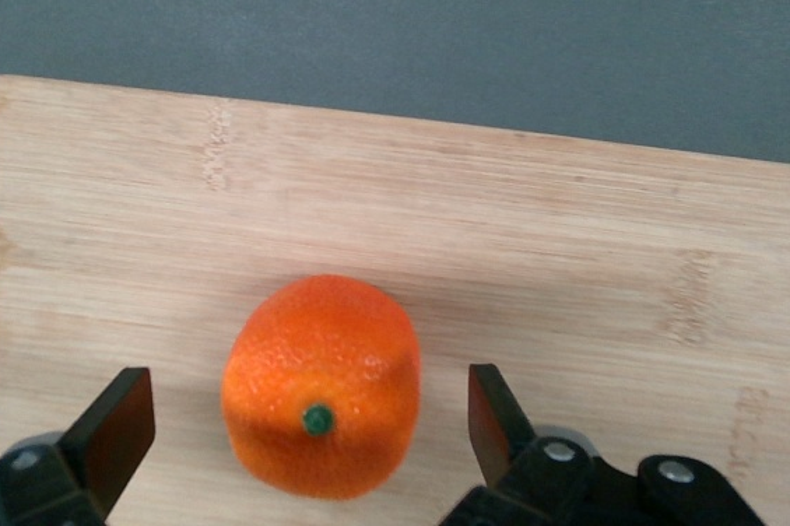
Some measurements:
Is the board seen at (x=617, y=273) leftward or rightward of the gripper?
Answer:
Right.
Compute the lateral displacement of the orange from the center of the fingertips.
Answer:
0.3 cm to the right.
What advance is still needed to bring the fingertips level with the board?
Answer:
4.0 cm.
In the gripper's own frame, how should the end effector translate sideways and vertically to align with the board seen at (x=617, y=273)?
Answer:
11.1 cm to the right / 3.0 cm up.
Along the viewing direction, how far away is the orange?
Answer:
15.6 cm.
